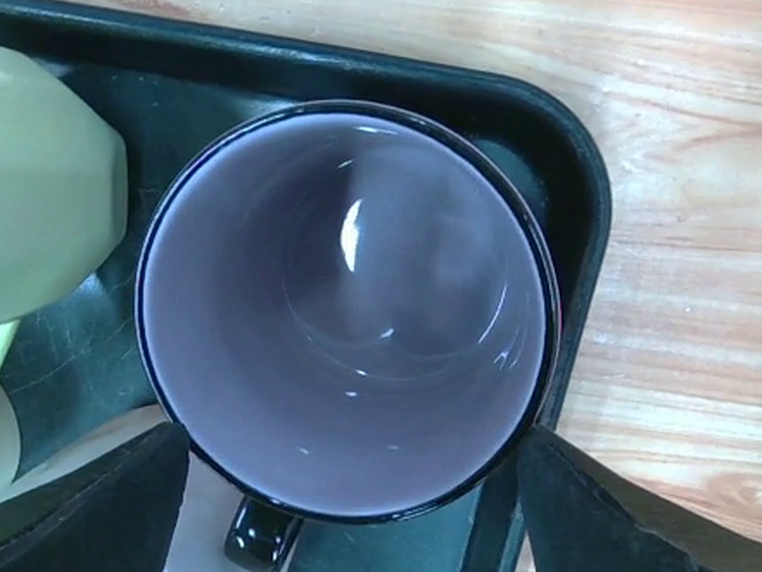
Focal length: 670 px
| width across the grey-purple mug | 9 cm. |
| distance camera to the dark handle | 17 cm. |
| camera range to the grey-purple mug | 21 cm. |
